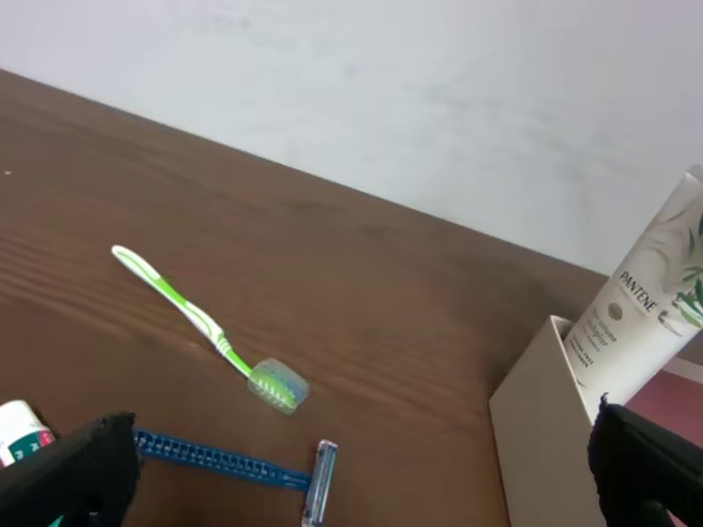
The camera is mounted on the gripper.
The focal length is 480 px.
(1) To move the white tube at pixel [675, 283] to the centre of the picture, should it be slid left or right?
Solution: Left.
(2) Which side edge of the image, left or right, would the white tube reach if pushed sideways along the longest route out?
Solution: Left.
